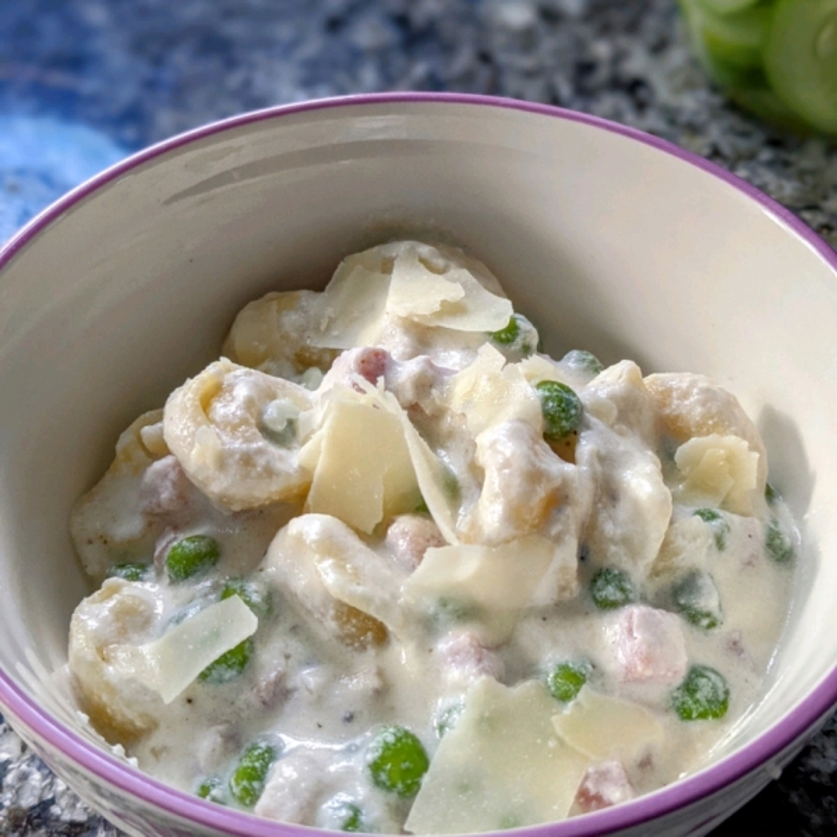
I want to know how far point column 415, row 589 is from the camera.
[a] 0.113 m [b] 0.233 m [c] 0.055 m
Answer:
b
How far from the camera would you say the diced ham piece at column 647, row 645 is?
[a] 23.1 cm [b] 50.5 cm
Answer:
a
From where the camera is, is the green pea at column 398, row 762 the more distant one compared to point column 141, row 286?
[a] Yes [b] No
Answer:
b
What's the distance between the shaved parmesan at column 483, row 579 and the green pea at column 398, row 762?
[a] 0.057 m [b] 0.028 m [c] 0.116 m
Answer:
b
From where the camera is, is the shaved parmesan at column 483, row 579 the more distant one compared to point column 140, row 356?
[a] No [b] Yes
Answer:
a
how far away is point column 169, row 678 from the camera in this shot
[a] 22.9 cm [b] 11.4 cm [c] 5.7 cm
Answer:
a
